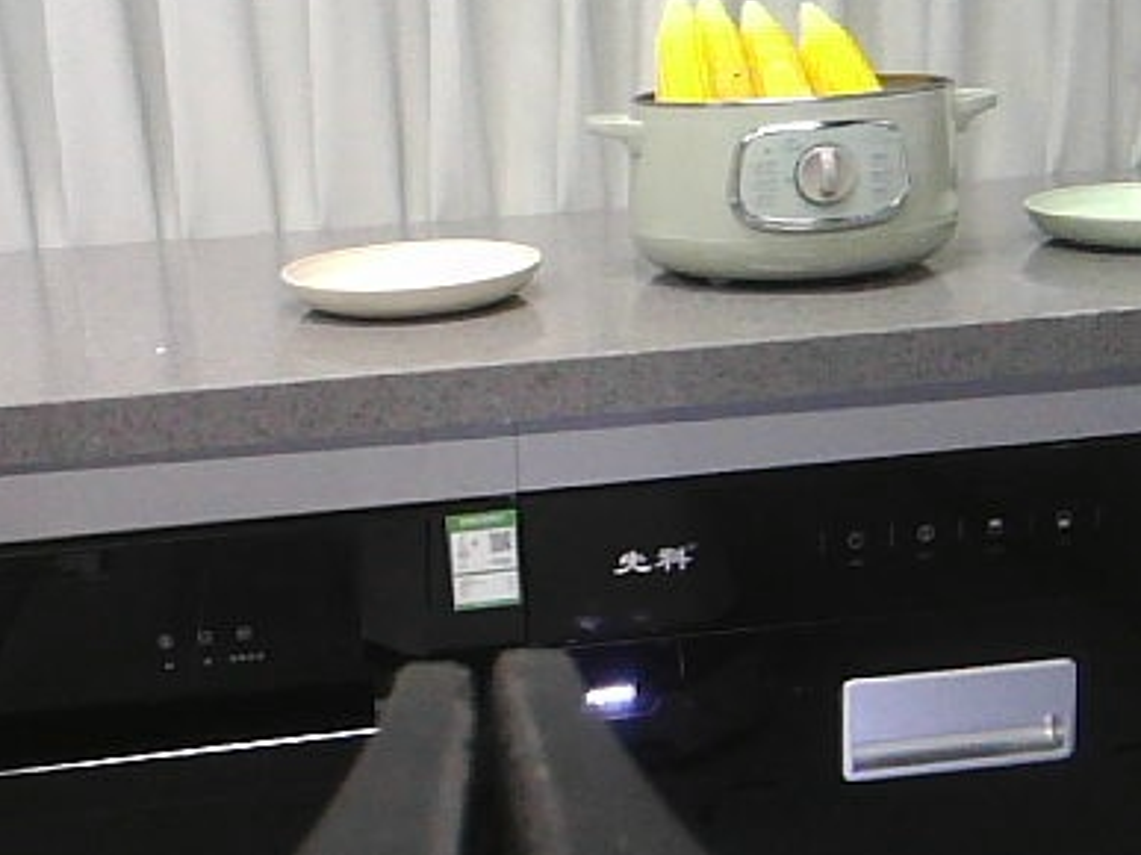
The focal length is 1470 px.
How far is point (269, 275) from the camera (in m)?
1.251
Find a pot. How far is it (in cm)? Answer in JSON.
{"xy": [762, 187], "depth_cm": 100.0}
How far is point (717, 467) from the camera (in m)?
0.936
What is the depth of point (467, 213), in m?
1.506
